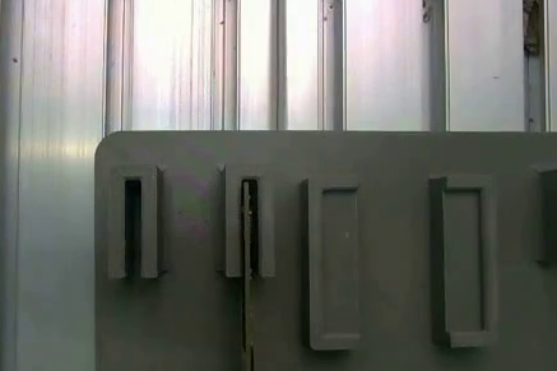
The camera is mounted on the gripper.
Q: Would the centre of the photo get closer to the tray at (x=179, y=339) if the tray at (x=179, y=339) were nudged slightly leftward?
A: No.
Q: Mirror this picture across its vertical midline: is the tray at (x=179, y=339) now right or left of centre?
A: Right.
